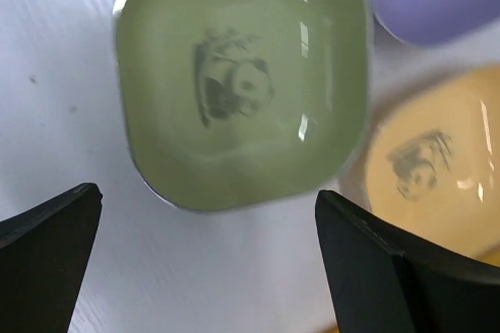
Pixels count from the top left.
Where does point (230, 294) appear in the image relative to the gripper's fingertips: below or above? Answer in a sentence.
Point (230, 294) appears below the gripper's fingertips in the image.
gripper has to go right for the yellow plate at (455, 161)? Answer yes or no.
Yes.
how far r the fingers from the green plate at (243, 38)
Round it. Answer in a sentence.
The distance from the fingertips to the green plate at (243, 38) is 13 cm.
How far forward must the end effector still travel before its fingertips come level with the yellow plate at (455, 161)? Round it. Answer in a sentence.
Projected onto the approach axis, the distance from the fingertips to the yellow plate at (455, 161) comes to 11 cm.
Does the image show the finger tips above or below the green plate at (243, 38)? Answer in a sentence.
The finger tips appear below the green plate at (243, 38) in the image.
